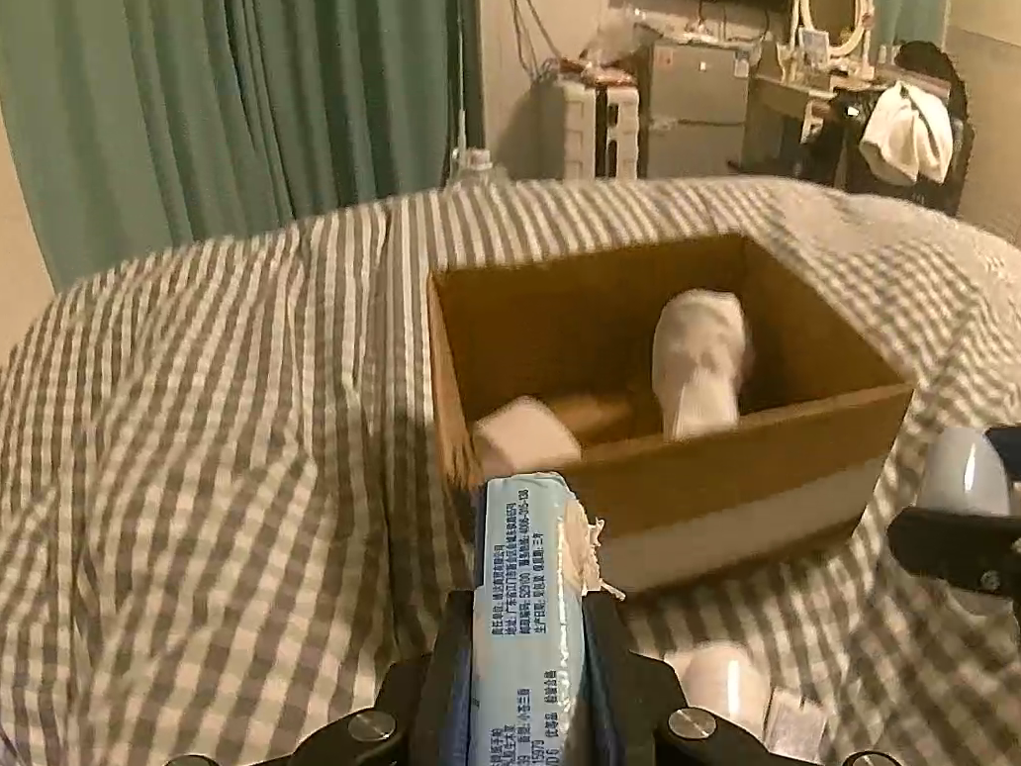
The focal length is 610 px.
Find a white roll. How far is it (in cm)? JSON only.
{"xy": [522, 440], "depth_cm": 28.2}
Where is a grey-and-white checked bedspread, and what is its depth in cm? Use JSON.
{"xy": [174, 472], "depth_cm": 29.3}
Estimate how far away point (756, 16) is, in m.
1.930
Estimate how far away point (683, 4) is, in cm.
188.4
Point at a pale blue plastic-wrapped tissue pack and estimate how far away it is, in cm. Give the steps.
Location: (529, 649)
Endpoints: (471, 655), (587, 661)
Apparent span = √((587 − 471)² + (661 − 655)²) = 116 px
Physical span ≈ 2.0 cm
Distance = focal length × physical span / apparent span = 610 × 2.0 / 116 = 10.5 cm
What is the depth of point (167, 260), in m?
0.575
